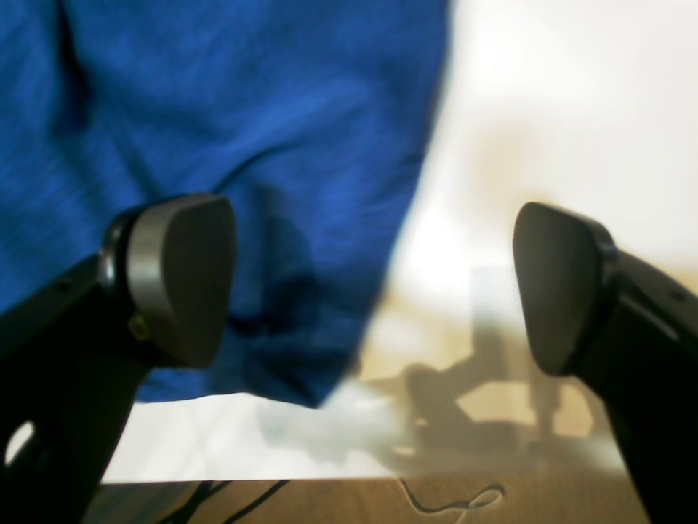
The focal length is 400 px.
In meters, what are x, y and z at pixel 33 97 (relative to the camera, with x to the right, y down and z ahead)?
(-0.126, -0.066, 0.165)

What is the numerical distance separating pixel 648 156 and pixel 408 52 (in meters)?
0.081

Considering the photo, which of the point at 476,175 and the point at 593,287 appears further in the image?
the point at 476,175

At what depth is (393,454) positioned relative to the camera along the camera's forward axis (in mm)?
159

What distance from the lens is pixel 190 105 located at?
0.488ft

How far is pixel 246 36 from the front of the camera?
139 millimetres

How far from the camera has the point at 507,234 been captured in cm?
13.2

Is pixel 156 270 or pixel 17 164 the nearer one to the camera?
pixel 156 270

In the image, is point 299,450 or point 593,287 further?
point 299,450

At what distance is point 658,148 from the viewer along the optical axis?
0.378 ft

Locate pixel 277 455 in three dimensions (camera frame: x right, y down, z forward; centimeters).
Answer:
(-3.1, 8.4, 17.6)

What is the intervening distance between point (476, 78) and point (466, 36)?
0.013m

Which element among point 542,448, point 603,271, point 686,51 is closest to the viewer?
point 603,271

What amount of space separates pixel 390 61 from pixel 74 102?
0.128 meters

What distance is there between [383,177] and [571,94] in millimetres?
64

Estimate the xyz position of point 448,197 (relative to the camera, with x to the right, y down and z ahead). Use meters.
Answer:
(0.034, -0.022, 0.134)

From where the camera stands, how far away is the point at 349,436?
0.536ft

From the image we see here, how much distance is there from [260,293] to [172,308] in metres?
0.086

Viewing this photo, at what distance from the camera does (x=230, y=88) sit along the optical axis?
0.470 feet

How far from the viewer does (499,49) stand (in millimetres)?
122

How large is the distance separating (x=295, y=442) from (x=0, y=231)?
0.161 m

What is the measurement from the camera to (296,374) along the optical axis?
158 mm

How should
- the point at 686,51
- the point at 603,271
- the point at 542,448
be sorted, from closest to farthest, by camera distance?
the point at 603,271 < the point at 686,51 < the point at 542,448
